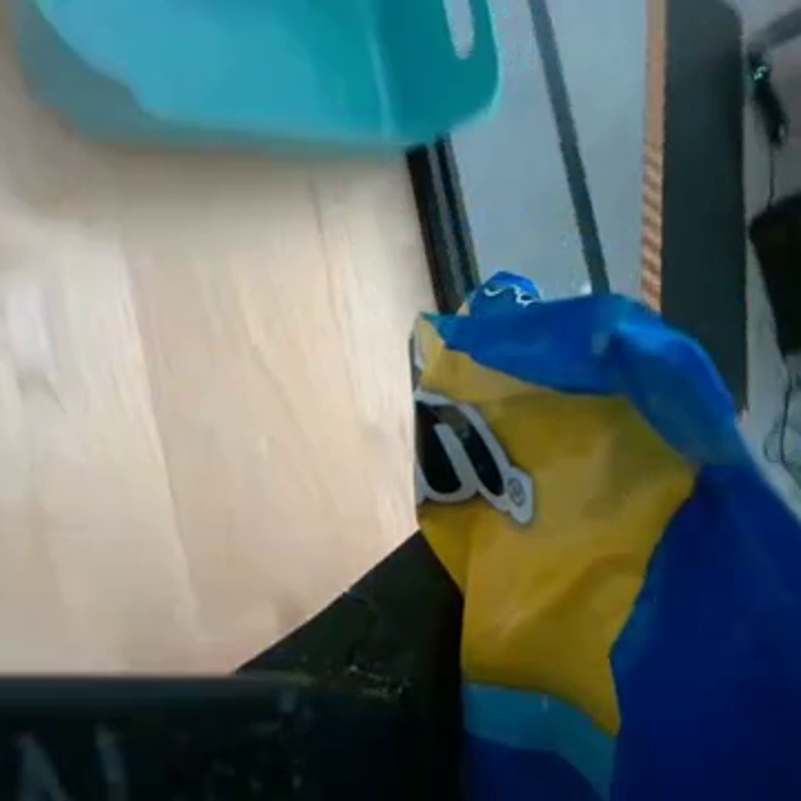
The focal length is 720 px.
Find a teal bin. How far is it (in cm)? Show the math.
Pixel: (196, 74)
Opposite edges: (27, 75), (499, 75)
Size in the image = 499 - 27 = 472 px
Actual size ~ 19.6 cm
Depth = focal length * actual size / size in the image = 720 * 19.6 / 472 = 29.9 cm
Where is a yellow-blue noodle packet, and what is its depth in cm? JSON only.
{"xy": [675, 641], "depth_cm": 6.3}
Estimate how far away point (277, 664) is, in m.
0.06
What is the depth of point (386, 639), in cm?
6.4
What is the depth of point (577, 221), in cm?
172.2
